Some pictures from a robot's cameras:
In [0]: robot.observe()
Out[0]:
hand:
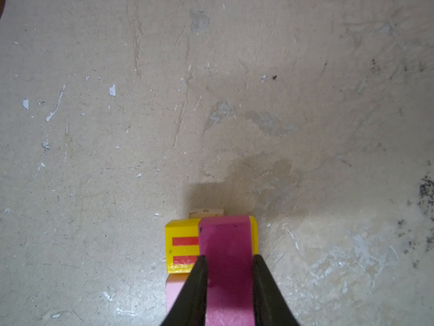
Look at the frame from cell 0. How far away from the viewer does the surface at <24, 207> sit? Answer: Looking through the camera, the surface at <24, 207> is about 15.6 cm away.
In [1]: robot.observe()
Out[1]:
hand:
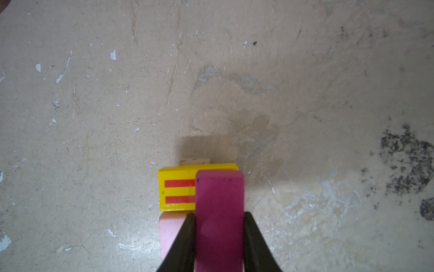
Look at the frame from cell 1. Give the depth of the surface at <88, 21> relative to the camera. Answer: The estimated depth of the surface at <88, 21> from the camera is 14.0 cm.
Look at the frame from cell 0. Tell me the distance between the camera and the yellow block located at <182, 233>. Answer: The yellow block located at <182, 233> appears at a camera distance of 11.6 cm.
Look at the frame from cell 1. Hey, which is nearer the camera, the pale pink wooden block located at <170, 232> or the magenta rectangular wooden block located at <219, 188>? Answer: Between the pale pink wooden block located at <170, 232> and the magenta rectangular wooden block located at <219, 188>, the lens is nearest to the magenta rectangular wooden block.
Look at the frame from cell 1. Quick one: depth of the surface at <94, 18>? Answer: The surface at <94, 18> has a depth from the camera of 14.0 cm.
